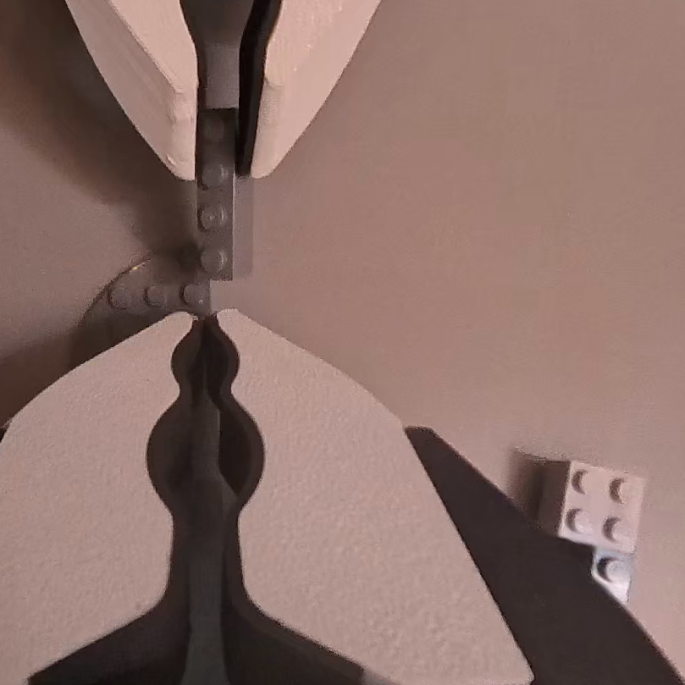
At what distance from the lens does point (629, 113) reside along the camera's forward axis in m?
0.187

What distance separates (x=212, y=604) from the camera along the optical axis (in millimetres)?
142

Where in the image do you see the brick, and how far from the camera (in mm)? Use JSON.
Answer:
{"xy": [217, 207], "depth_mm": 128}

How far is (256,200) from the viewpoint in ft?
0.525

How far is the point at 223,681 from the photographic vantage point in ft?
0.460

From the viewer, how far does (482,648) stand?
0.070m

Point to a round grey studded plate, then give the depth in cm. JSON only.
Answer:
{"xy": [142, 297], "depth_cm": 14.9}

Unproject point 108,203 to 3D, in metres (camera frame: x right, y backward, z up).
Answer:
(-0.055, -0.151, 0.032)

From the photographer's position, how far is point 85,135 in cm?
15.2

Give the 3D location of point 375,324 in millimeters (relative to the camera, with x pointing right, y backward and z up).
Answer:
(5, -162, 4)

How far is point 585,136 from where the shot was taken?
18.3 centimetres

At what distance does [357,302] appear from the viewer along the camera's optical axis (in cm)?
16.2
